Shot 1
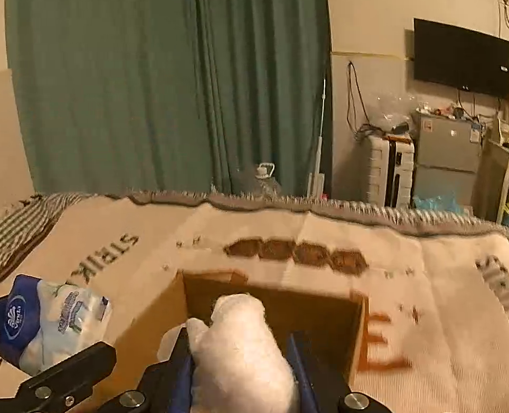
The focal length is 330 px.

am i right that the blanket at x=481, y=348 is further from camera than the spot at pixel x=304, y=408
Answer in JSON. {"result": true}
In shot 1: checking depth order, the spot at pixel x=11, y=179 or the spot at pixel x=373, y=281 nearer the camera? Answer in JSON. {"result": "spot at pixel x=373, y=281"}
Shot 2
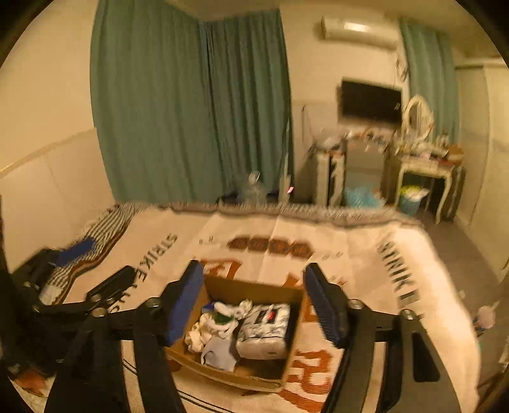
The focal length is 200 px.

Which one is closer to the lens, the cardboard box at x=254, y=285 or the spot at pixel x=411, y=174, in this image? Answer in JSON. {"result": "cardboard box at x=254, y=285"}
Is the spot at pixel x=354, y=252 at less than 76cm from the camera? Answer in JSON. {"result": true}
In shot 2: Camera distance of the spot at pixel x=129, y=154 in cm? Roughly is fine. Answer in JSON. {"result_cm": 104}
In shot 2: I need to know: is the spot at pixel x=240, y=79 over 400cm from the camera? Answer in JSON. {"result": false}
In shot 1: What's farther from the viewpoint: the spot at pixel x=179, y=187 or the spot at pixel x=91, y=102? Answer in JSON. {"result": "spot at pixel x=179, y=187"}
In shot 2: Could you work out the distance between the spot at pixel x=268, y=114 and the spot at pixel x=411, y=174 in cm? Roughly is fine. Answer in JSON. {"result_cm": 176}
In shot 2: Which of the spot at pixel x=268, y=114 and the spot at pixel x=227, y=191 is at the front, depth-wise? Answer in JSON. {"result": "spot at pixel x=268, y=114"}
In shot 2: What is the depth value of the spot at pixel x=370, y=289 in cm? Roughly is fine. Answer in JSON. {"result_cm": 36}
